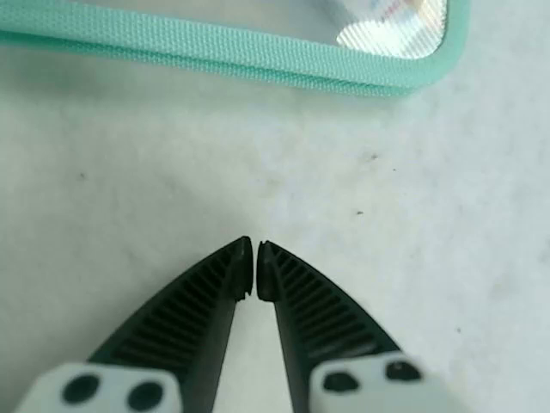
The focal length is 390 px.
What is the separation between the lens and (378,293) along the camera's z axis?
0.517ft

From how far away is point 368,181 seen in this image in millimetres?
160

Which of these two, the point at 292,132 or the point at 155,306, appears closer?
the point at 155,306

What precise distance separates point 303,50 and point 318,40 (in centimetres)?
1.3

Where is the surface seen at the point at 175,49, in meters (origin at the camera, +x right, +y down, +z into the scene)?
(-0.040, -0.058, 0.144)

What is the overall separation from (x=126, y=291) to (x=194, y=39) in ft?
0.322

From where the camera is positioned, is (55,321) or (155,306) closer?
(155,306)

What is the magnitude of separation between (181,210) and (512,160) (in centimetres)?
14.0

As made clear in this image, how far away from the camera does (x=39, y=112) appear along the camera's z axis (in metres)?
0.151

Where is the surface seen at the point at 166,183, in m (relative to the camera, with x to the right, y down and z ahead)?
(-0.046, -0.009, 0.153)

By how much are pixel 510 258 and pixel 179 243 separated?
13.7cm

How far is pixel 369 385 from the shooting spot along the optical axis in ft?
0.249

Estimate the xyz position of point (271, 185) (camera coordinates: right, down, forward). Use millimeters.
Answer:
(-5, -9, 157)

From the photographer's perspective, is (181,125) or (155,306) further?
(181,125)

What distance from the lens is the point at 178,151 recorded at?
154mm

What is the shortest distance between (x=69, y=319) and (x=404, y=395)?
12.5 centimetres

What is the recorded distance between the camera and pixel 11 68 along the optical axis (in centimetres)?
14.9

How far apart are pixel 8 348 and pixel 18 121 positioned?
84 millimetres

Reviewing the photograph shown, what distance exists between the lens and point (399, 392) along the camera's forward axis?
75 mm

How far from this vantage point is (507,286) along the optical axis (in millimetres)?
164

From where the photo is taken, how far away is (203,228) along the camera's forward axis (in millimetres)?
152
